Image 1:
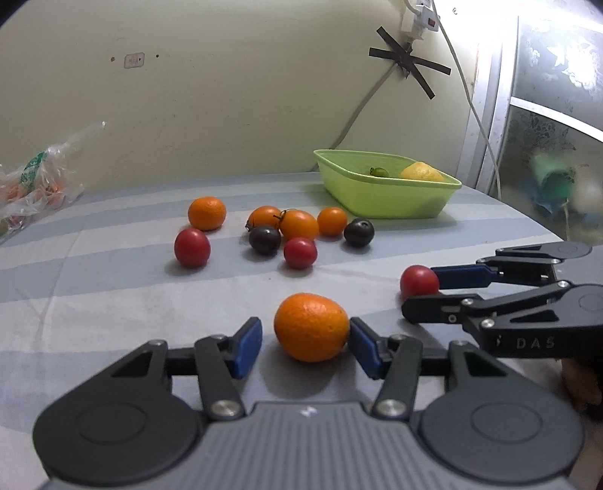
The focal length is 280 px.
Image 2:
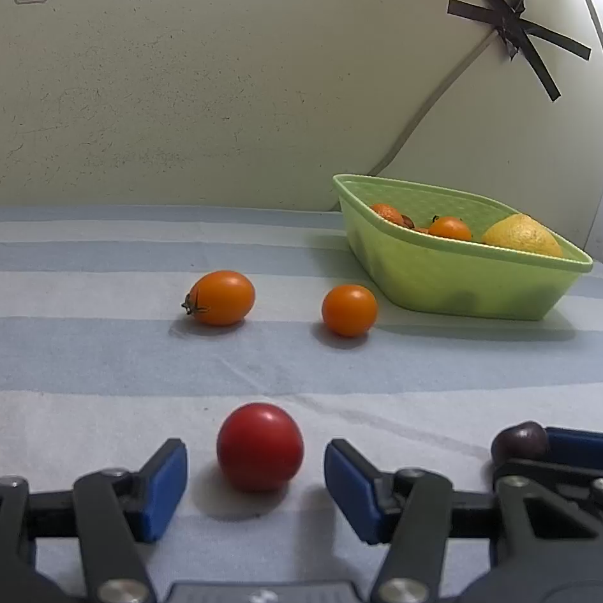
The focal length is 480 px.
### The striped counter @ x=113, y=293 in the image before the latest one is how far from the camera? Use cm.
17.9 cm.

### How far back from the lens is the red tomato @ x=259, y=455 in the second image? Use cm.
14.8 cm.

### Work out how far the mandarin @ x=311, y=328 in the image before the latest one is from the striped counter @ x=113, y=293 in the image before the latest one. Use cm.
16.1 cm.

